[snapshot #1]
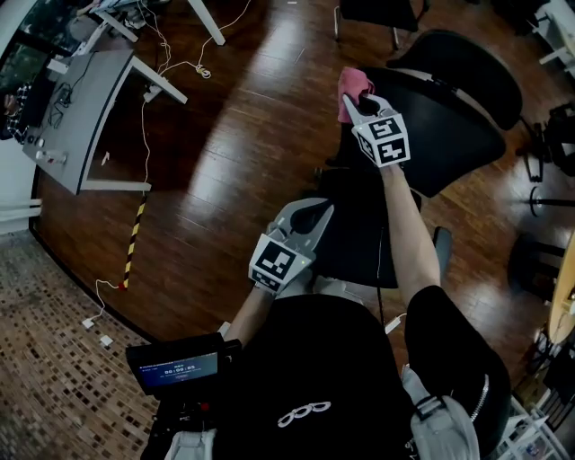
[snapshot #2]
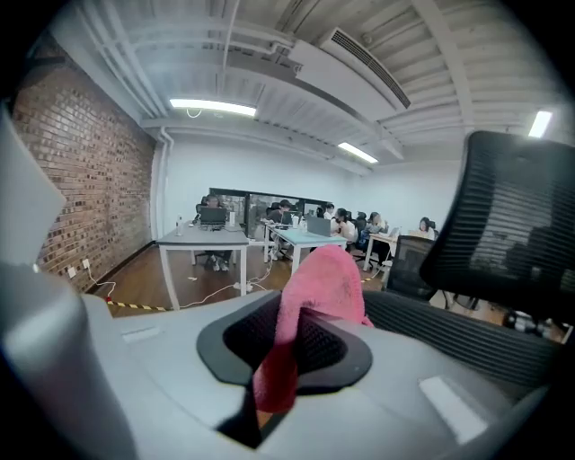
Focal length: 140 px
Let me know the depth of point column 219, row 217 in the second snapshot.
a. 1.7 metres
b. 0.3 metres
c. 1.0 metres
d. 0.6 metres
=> a
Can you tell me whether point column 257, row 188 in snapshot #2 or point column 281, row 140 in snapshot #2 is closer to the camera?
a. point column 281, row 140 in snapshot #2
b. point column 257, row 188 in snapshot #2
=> a
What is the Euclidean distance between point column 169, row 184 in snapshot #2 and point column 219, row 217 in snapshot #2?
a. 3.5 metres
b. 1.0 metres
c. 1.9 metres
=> c
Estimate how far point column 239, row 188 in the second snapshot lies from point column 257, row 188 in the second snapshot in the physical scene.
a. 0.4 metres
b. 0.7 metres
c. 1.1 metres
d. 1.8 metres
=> a
